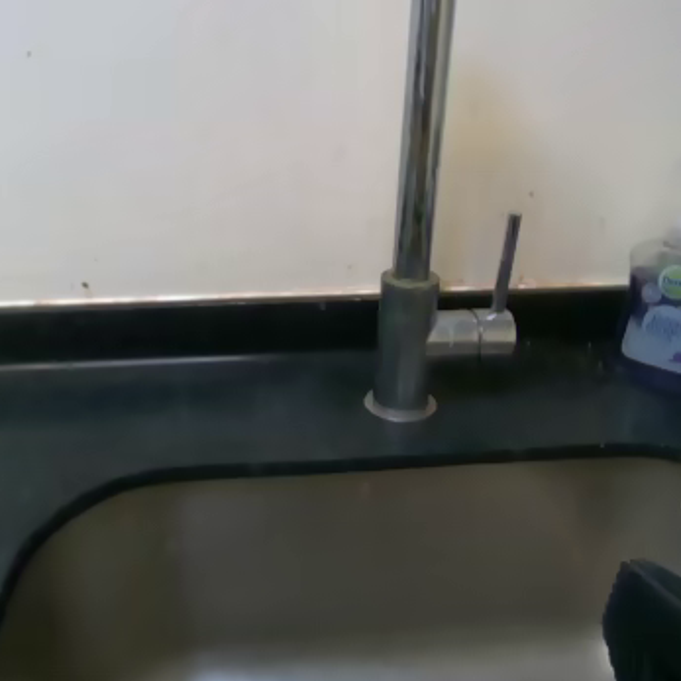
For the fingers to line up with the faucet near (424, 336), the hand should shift 7.4 centimeters right.
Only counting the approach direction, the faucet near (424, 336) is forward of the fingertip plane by 29.4 centimeters.
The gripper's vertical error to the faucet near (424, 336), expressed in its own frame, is 10.5 centimeters down.
